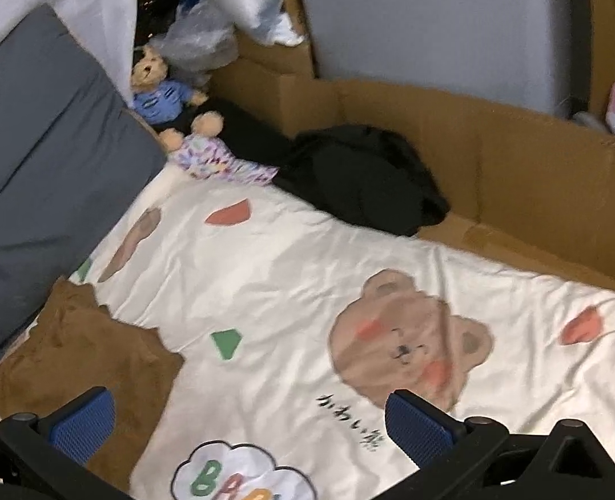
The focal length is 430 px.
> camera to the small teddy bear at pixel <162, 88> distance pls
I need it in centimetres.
85.9
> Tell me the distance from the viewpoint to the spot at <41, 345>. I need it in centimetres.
60.7
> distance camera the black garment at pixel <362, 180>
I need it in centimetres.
70.4
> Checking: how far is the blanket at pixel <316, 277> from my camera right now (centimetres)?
64.3
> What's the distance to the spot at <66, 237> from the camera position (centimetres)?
67.4
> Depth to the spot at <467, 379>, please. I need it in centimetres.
46.5
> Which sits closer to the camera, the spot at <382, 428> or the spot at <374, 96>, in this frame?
spot at <382, 428>
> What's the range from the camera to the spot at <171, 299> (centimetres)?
65.3
